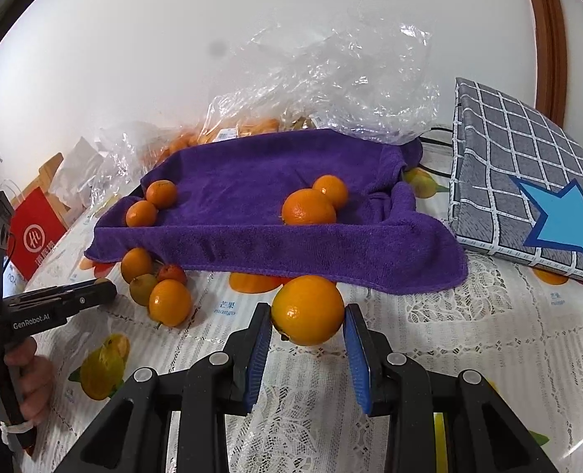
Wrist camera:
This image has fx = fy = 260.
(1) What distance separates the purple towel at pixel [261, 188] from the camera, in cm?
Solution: 28.6 centimeters.
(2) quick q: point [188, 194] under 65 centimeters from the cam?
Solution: Yes.
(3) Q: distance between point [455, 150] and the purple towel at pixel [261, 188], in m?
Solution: 0.229 meters.
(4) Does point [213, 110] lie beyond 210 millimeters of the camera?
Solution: Yes.
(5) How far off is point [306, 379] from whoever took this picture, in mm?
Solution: 124 millimeters.
